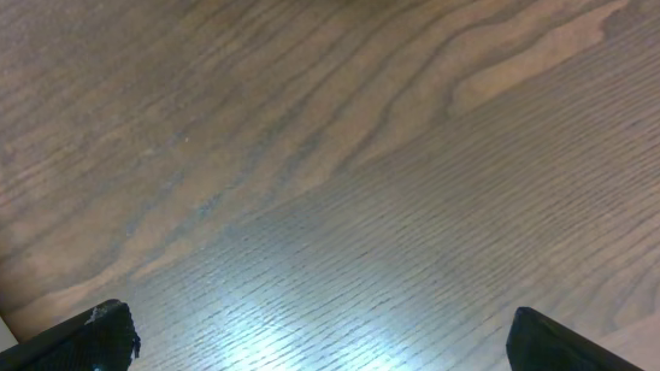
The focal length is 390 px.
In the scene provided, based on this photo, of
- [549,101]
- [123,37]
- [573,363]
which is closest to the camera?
[573,363]

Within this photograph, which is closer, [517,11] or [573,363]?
[573,363]

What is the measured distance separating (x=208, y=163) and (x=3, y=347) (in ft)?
0.56

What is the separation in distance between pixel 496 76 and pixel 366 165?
0.09 metres

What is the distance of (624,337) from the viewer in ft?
0.88

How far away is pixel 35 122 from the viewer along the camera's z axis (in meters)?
0.22

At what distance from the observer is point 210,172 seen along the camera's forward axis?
0.770 feet

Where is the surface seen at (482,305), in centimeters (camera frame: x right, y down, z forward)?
(10.0, 7.9, 25.9)

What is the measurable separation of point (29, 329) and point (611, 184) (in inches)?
15.10

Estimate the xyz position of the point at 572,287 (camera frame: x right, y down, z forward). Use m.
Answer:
(0.160, 0.067, 0.261)

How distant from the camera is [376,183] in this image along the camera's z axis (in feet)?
0.80

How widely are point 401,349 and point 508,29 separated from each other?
0.693 feet

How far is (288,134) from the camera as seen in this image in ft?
0.77

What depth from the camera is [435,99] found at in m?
0.24

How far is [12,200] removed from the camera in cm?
22.9

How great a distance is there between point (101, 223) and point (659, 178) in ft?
1.16

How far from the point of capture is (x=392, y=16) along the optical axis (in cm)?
22.9

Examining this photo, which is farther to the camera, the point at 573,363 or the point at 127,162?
the point at 127,162

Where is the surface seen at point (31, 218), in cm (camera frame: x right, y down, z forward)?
(-18.3, 2.0, 23.1)

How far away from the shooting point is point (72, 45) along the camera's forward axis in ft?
0.72

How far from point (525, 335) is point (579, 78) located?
0.21m

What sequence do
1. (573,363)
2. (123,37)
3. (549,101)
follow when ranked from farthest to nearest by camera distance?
(549,101)
(123,37)
(573,363)
